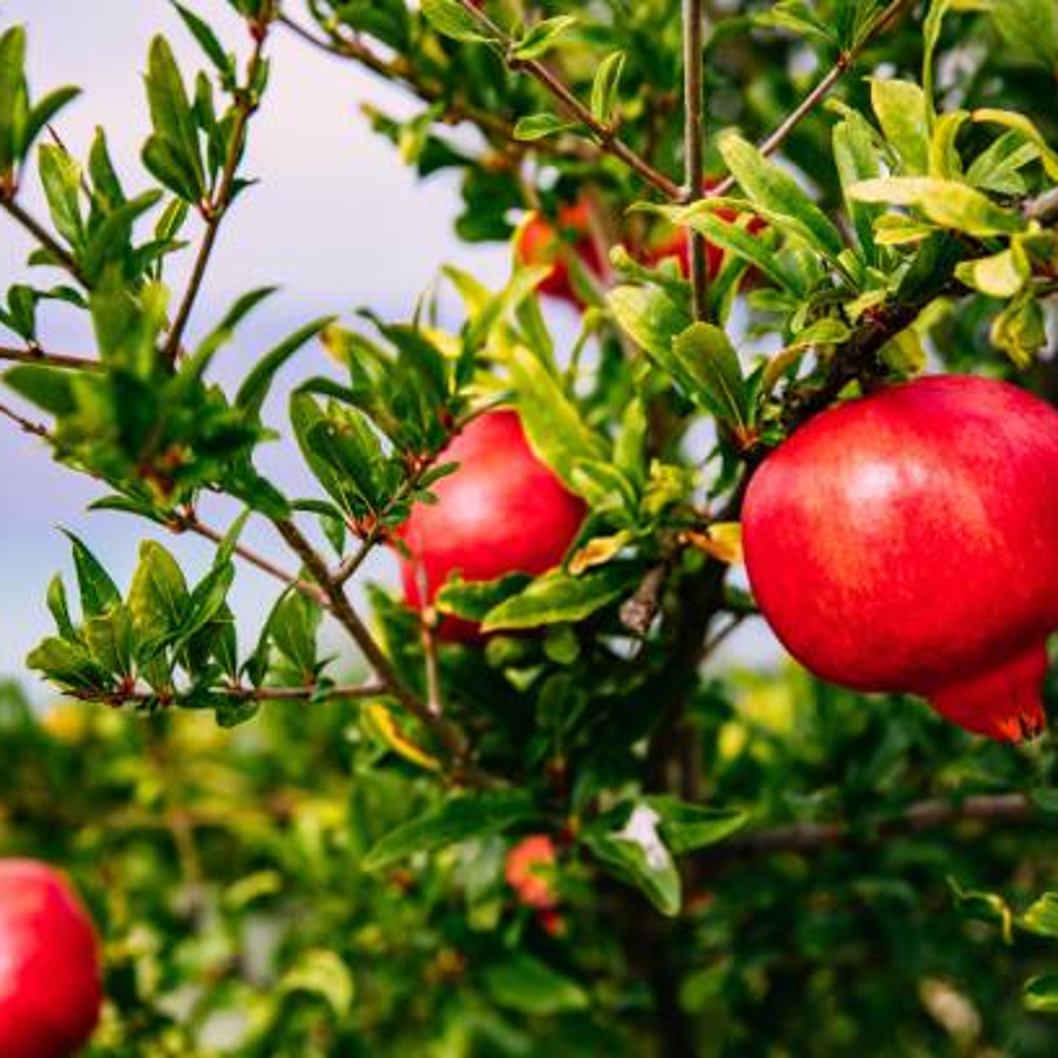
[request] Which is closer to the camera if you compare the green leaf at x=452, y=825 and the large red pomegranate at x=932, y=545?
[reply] large red pomegranate
